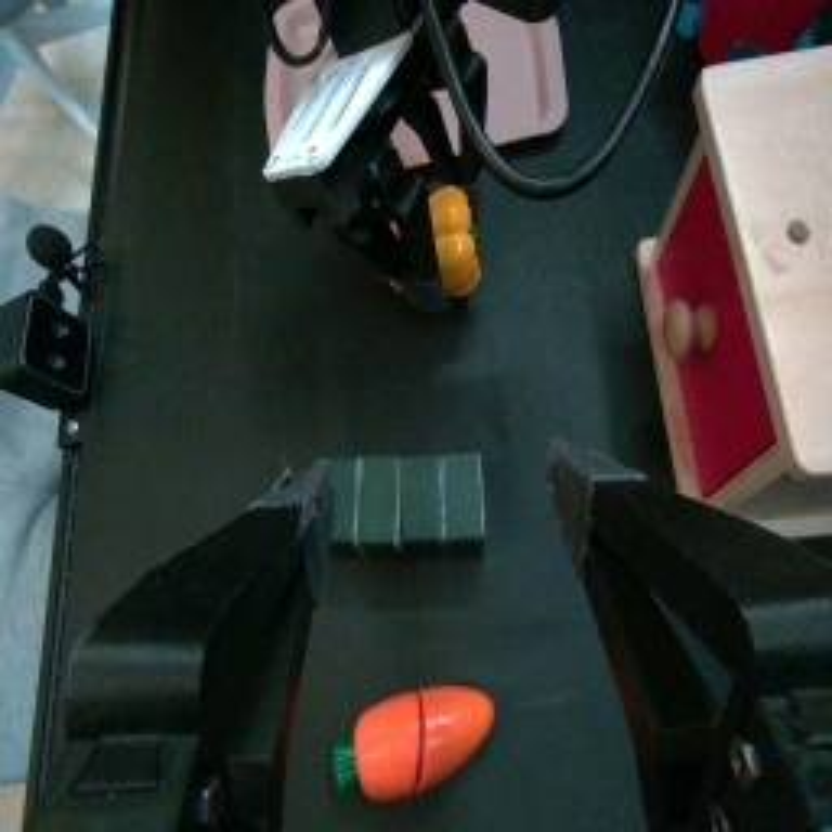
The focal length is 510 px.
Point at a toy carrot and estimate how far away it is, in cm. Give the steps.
Location: (417, 739)
Opposite edges: (337, 779), (491, 702)
Size in the image = sqrt((491 - 337)**2 + (779 - 702)**2) = 172 px
Real size ~ 7.9 cm
Distance from the camera = focal length * real size / size in the image = 510 * 7.9 / 172 = 23.4 cm
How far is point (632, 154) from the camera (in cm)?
36.1
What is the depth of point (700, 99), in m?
0.23
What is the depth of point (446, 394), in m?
0.32
